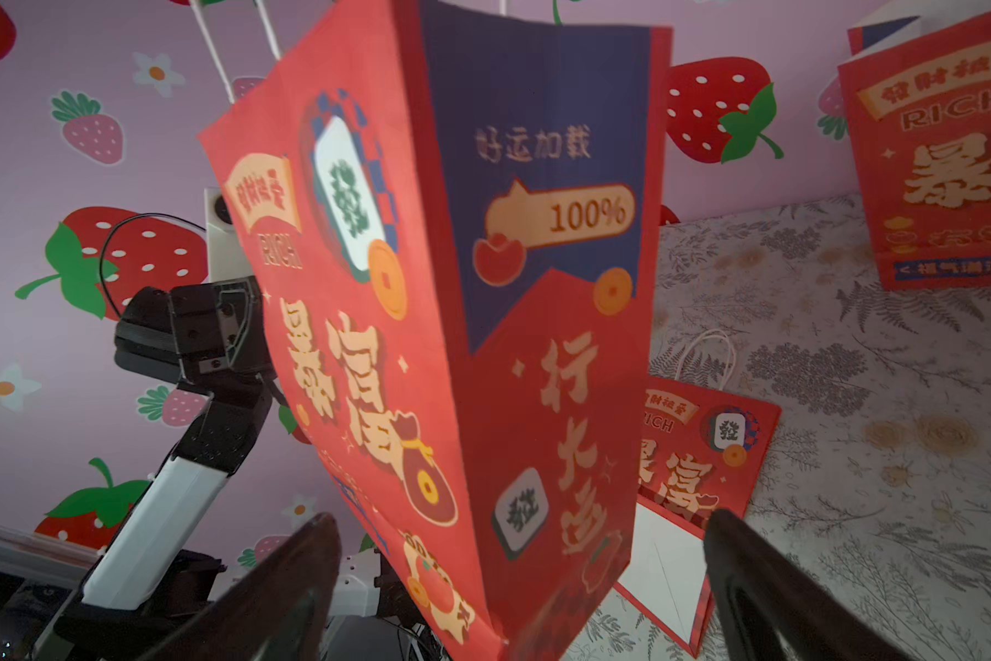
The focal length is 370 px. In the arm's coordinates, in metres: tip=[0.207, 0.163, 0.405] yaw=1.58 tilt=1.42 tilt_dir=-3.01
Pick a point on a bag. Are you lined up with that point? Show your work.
Bag: pixel (435, 161)
Spot straight below the gripper: below the picture
Error right in the picture ≈ 0.034 m
Error up in the picture ≈ 0.035 m
Picture right, in the arm's axes = (cos(yaw), sin(yaw)) = (cos(1.58), sin(1.58)) = (-0.009, 1.000)
Picture up, in the arm's axes = (-sin(yaw), cos(yaw)) = (-1.000, -0.009)
Move = error right × picture right + error up × picture up = 0.034 × (-0.009, 1.000) + 0.035 × (-1.000, -0.009) = (-0.035, 0.034) m
Target = tip + move = (0.207, 0.163) + (-0.035, 0.034) = (0.172, 0.197) m
Length of the move = √((-0.035)² + 0.034²) = 0.049 m
Lined up (within 0.02 m)? 0.049 ≥ 0.02, so no
